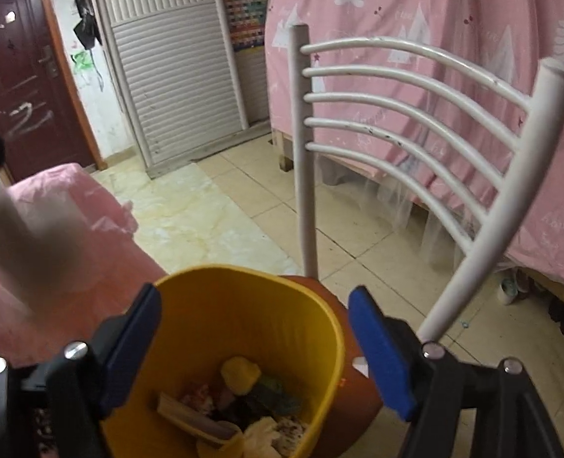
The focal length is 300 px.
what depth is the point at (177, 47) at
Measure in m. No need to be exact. 1.48 m
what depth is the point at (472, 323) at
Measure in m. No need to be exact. 0.84 m
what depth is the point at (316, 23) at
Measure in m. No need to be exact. 1.02 m
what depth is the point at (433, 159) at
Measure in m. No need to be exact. 0.26 m
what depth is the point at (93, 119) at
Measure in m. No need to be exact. 1.90 m
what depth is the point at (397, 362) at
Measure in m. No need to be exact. 0.07 m
